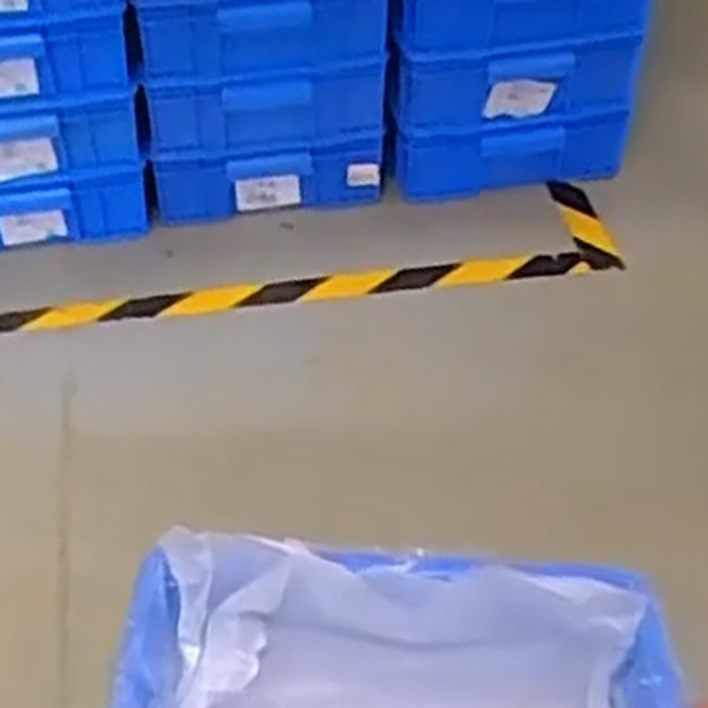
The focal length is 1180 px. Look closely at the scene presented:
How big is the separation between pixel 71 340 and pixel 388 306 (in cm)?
36.3

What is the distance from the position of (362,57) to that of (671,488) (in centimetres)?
59.0

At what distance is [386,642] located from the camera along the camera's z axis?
975 millimetres

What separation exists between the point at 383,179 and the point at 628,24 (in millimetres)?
341

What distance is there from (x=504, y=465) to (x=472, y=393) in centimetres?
8.8

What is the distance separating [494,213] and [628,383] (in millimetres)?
269

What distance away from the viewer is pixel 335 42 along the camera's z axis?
4.331 ft

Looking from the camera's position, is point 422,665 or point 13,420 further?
point 13,420

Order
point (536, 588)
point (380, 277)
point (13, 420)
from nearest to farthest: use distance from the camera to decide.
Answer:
point (536, 588) < point (13, 420) < point (380, 277)

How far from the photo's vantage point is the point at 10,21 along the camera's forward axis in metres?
1.200

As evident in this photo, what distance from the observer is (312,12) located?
128.5 cm

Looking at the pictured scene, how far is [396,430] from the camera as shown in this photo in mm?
1338

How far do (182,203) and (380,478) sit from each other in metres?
0.413

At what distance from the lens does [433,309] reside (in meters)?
1.368

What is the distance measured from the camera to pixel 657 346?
4.458ft

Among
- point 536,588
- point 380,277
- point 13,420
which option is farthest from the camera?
point 380,277

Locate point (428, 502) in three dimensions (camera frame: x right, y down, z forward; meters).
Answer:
(0.082, 0.166, 1.348)

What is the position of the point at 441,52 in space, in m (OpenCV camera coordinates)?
(0.101, -0.349, 1.364)

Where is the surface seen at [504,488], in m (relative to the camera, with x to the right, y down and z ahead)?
(0.166, 0.149, 1.350)

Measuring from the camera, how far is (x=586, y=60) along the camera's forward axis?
4.706ft

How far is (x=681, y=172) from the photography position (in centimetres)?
165.9

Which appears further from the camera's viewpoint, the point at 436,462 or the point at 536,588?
the point at 436,462
